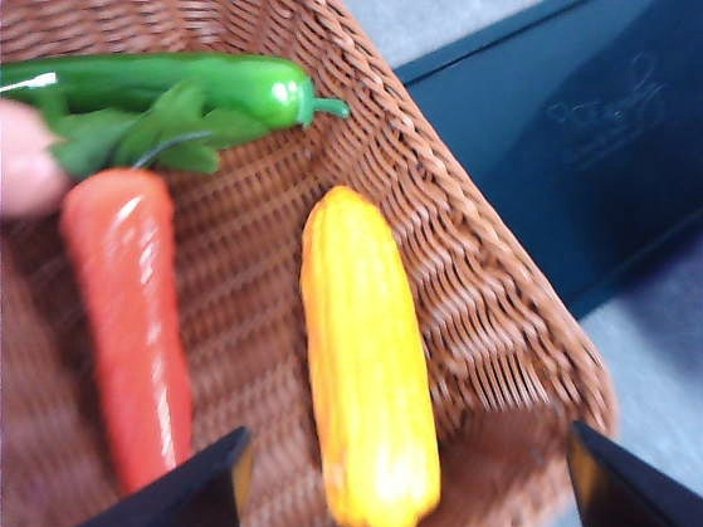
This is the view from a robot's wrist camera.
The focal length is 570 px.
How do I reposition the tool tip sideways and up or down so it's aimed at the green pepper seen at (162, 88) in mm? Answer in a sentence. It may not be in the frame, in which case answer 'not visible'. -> To center the green pepper seen at (162, 88) on the tool axis, the gripper moves 103 mm to the left and 71 mm up.
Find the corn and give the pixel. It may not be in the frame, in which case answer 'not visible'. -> (369, 366)
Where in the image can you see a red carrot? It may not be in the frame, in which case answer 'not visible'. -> (127, 332)
